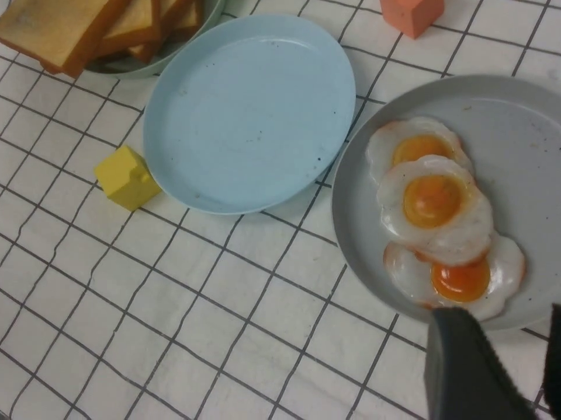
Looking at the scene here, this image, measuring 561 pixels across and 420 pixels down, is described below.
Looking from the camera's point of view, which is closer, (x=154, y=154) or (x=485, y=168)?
(x=485, y=168)

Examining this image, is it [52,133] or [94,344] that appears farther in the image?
[52,133]

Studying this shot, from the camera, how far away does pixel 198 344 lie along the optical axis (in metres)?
0.40

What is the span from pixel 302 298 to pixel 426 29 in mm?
239

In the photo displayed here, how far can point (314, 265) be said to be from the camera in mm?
389

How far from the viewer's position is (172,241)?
437 millimetres

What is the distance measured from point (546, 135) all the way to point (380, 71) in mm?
136

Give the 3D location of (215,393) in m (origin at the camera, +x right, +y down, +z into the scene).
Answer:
(-0.046, 0.132, 0.380)

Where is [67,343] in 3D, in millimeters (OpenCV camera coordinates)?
(-172, 109, 435)

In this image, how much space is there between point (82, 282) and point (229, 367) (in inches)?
6.14

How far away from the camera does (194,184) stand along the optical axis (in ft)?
1.47

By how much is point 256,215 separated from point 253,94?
0.11 metres

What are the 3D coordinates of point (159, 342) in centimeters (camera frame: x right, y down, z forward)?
(-9.2, 10.2, 40.8)

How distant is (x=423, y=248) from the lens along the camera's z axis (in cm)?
35.3

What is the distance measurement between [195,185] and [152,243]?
6.0 cm

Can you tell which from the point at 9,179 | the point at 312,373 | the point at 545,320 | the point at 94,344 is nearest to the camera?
the point at 545,320

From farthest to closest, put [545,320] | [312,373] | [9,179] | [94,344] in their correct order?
[9,179] → [94,344] → [312,373] → [545,320]

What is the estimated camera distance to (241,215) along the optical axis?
0.42m

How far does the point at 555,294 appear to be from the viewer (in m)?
0.33

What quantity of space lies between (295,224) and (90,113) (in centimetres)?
24.7

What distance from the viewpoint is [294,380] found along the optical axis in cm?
36.5

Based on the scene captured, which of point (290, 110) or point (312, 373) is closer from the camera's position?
point (312, 373)

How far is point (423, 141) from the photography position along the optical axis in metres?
0.38
